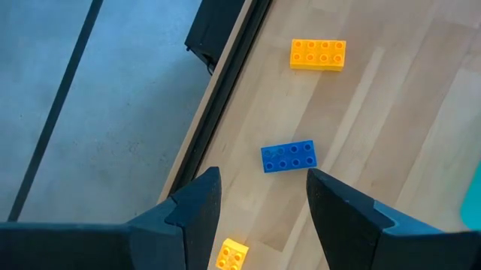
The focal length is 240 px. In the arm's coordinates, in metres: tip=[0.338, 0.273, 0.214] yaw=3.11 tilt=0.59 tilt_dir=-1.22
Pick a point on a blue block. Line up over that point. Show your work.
Blue block: at (289, 156)
Where the gripper would land: (290, 183)
Error right in the image ≈ 0.001 m
Error up in the image ≈ 0.032 m
Image right, in the arm's axes = (cos(yaw), sin(yaw)) = (cos(3.11), sin(3.11)) = (-1.000, 0.032)
Image up, in the arm's axes = (-sin(yaw), cos(yaw)) = (-0.032, -1.000)
Move = error right * image right + error up * image up = 0.001 * (-1.000, 0.032) + 0.032 * (-0.032, -1.000) = (-0.002, -0.032) m
Goal = tip + move = (0.338, 0.273) + (-0.002, -0.032) = (0.336, 0.241) m
Length of the move = sqrt((-0.002)^2 + (-0.032)^2) = 0.032 m
Lined up to begin with (within 0.02 m)? 0.032 >= 0.02, so no
